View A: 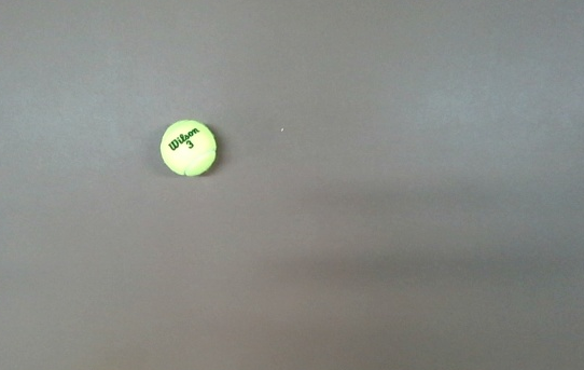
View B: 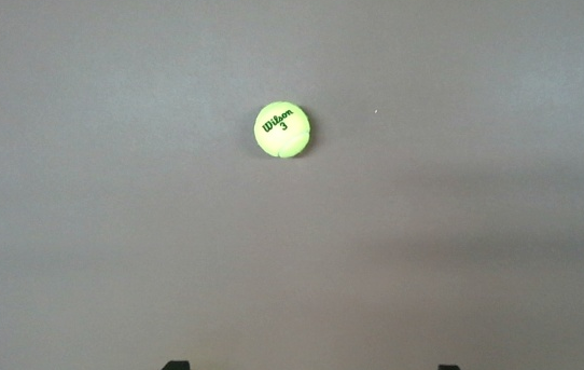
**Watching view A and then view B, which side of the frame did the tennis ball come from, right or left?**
left

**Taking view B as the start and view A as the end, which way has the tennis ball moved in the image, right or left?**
left

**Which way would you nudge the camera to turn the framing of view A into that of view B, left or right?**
left

